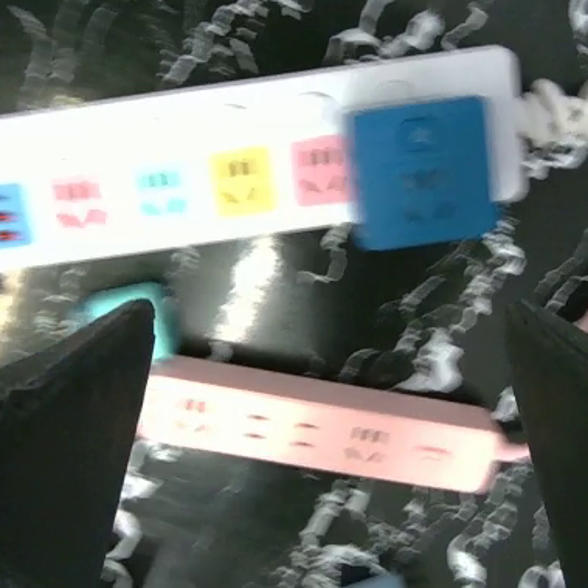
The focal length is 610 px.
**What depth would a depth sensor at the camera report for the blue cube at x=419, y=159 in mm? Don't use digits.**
two hundred fifty-four millimetres

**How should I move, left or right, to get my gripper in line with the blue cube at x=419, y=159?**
right

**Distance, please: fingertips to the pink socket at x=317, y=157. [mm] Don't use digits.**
one hundred seventy-three millimetres

